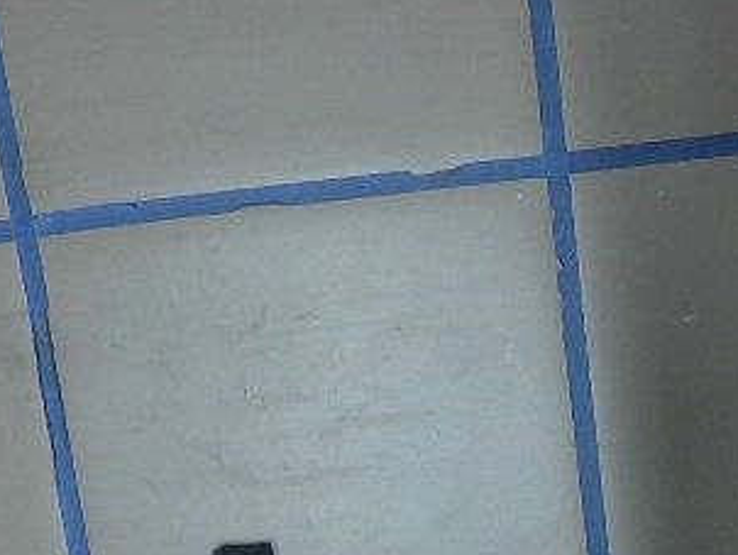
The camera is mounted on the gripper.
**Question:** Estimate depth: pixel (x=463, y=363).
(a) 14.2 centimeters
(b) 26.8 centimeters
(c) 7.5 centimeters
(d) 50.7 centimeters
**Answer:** (d)

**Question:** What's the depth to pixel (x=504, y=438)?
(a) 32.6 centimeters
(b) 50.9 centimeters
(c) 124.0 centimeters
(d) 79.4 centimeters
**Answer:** (b)

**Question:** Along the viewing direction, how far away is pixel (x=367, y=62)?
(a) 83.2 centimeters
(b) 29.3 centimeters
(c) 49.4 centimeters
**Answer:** (c)

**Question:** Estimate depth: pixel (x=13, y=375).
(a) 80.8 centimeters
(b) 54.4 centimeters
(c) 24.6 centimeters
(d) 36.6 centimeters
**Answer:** (b)

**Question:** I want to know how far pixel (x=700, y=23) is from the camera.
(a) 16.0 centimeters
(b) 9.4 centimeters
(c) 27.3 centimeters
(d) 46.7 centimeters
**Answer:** (d)

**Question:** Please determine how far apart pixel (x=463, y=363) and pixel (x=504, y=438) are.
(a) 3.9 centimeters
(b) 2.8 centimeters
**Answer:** (a)

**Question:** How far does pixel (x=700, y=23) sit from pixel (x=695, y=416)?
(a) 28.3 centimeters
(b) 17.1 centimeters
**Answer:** (b)

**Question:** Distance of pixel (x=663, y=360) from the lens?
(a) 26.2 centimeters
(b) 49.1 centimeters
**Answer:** (b)

